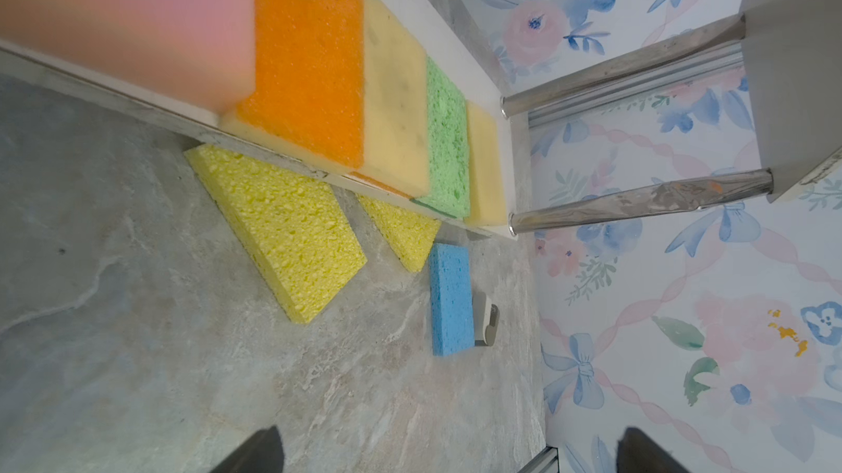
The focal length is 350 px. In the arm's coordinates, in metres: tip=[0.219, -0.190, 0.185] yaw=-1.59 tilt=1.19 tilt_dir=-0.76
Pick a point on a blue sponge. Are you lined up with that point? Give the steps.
Blue sponge: pixel (448, 257)
Spot straight below the gripper: (160, 402)
Gap right in the image ≈ 0.260 m
Gap up in the image ≈ 0.126 m
Image right, in the arm's axes = (cos(yaw), sin(yaw)) = (cos(-1.59), sin(-1.59)) = (-0.019, -1.000)
Image up, in the arm's axes = (-sin(yaw), cos(yaw)) = (1.000, -0.019)
Move = gap right * image right + gap up * image up = 0.260 * (-0.019, -1.000) + 0.126 * (1.000, -0.019) = (0.121, -0.262) m
Goal = tip + move = (0.219, -0.190) + (0.121, -0.262) = (0.340, -0.452) m
Distance to move = sqrt(0.121^2 + (-0.262)^2) = 0.289 m
Lined up (within 0.02 m)? 0.289 >= 0.02, so no
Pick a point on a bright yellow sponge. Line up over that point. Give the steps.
Bright yellow sponge: pixel (410, 231)
Spot straight below the gripper: (160, 402)
Gap right in the image ≈ 0.179 m
Gap up in the image ≈ 0.134 m
Image right, in the arm's axes = (cos(yaw), sin(yaw)) = (cos(-1.59), sin(-1.59)) = (-0.019, -1.000)
Image up, in the arm's axes = (-sin(yaw), cos(yaw)) = (1.000, -0.019)
Move = gap right * image right + gap up * image up = 0.179 * (-0.019, -1.000) + 0.134 * (1.000, -0.019) = (0.131, -0.182) m
Goal = tip + move = (0.219, -0.190) + (0.131, -0.182) = (0.350, -0.372) m
Distance to move = sqrt(0.131^2 + (-0.182)^2) = 0.224 m
Lined up before moving (within 0.02 m)? 0.224 >= 0.02, so no
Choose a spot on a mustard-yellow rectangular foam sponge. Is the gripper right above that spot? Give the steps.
Mustard-yellow rectangular foam sponge: pixel (489, 213)
Spot straight below the gripper: (160, 402)
Gap right in the image ≈ 0.220 m
Gap up in the image ≈ 0.150 m
Image right, in the arm's axes = (cos(yaw), sin(yaw)) = (cos(-1.59), sin(-1.59)) = (-0.019, -1.000)
Image up, in the arm's axes = (-sin(yaw), cos(yaw)) = (1.000, -0.019)
Move = gap right * image right + gap up * image up = 0.220 * (-0.019, -1.000) + 0.150 * (1.000, -0.019) = (0.146, -0.223) m
Goal = tip + move = (0.219, -0.190) + (0.146, -0.223) = (0.365, -0.413) m
Distance to move = sqrt(0.146^2 + (-0.223)^2) = 0.267 m
Lined up (within 0.02 m)? 0.267 >= 0.02, so no
